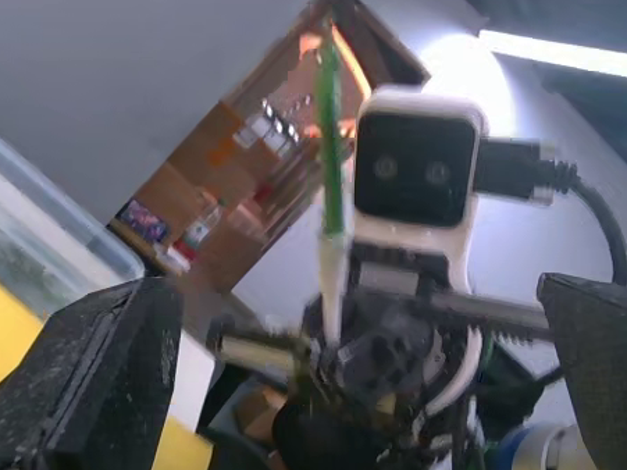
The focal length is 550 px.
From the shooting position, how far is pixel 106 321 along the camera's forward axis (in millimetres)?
73

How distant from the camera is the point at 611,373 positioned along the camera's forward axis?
79 millimetres

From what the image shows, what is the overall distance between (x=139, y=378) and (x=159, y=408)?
0.52 inches

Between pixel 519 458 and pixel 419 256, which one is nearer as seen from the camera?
pixel 419 256

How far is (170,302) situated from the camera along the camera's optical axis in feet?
0.305

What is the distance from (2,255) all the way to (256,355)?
1.001ft

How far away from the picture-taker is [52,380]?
0.063 m

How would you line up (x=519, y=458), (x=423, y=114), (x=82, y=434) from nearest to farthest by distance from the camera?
1. (x=82, y=434)
2. (x=423, y=114)
3. (x=519, y=458)

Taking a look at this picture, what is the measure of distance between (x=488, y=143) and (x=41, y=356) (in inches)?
6.04

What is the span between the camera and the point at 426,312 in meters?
0.178

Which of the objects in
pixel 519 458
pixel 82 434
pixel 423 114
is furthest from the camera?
pixel 519 458

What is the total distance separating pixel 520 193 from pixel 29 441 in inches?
6.65

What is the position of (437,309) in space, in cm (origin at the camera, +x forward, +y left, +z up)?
(17.7, -4.0, -2.4)

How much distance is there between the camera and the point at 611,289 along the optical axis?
0.277 feet

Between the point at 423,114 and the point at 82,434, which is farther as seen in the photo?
the point at 423,114

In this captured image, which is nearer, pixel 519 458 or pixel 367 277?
pixel 367 277

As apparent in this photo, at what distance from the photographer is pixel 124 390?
0.224ft

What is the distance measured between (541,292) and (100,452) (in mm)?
85

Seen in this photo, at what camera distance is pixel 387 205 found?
0.629 feet

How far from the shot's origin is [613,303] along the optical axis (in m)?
0.079

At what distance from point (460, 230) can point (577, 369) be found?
0.338ft

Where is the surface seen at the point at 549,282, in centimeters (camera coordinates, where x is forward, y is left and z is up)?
(10.2, -4.4, -0.9)

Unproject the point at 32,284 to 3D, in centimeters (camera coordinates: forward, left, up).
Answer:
(40.6, 21.0, -3.7)
